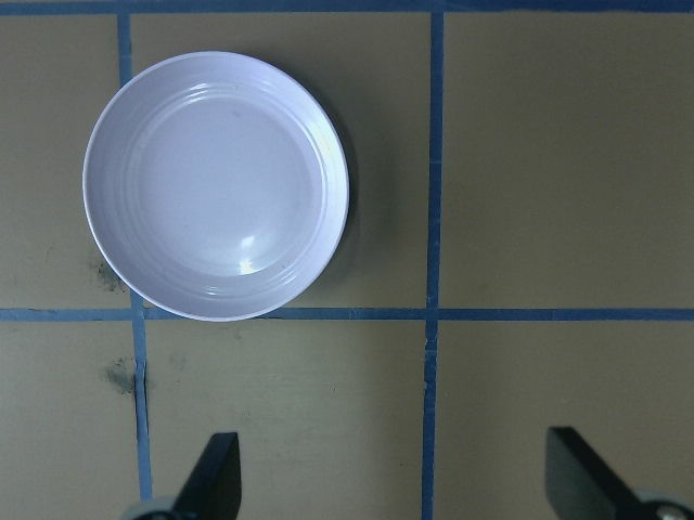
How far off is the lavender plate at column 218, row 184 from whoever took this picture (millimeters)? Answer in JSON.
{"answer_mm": 398}

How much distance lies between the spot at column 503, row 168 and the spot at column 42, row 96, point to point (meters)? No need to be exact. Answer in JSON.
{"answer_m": 0.37}

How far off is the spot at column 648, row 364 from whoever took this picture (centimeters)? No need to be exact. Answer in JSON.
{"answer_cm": 41}

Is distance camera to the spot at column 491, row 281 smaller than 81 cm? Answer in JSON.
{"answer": true}

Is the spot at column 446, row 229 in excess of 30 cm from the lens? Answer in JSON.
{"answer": true}

